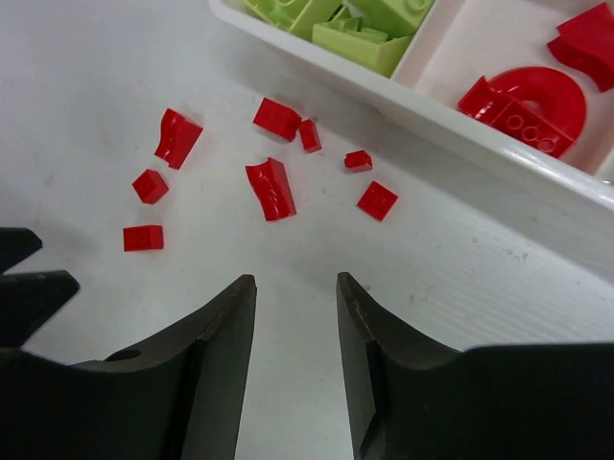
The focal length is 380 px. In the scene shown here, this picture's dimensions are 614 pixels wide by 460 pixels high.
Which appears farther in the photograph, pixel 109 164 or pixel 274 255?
pixel 109 164

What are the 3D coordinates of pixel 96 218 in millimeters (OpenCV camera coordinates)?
(-151, -11, 268)

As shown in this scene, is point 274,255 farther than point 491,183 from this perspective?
Yes

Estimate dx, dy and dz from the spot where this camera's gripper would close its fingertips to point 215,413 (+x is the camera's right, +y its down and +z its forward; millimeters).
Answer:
(-16, 22, -64)

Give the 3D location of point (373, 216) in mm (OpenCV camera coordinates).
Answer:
(34, -9, 200)

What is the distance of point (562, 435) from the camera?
2.9 centimetres

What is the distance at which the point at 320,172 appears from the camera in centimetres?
21.4

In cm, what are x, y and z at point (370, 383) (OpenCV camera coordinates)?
(1.1, 2.7, 6.7)

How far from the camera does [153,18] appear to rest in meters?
0.255

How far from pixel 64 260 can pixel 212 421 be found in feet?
0.829

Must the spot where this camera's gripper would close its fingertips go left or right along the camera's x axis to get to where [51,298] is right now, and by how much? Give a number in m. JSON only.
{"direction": "left", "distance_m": 0.110}

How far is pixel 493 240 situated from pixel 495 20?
0.349 ft

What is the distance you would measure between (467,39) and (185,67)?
0.170m

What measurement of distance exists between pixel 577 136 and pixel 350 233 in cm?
11.0

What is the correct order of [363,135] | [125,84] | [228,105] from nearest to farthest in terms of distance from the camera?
1. [363,135]
2. [228,105]
3. [125,84]

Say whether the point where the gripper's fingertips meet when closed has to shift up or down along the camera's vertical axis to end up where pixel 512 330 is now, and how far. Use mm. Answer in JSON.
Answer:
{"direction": "down", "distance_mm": 28}

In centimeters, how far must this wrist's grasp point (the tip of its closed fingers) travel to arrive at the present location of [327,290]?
6.6

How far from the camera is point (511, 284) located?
181 millimetres

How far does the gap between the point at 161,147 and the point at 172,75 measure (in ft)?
0.169

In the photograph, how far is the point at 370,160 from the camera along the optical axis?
0.660 feet

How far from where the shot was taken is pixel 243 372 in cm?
12.0

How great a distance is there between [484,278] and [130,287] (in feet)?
0.720

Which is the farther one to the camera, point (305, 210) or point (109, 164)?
point (109, 164)

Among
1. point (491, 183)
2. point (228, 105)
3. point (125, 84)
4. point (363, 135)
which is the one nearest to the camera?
point (491, 183)

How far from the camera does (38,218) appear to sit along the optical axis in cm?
28.7

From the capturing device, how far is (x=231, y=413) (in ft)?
0.335

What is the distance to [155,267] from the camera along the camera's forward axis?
0.250 m
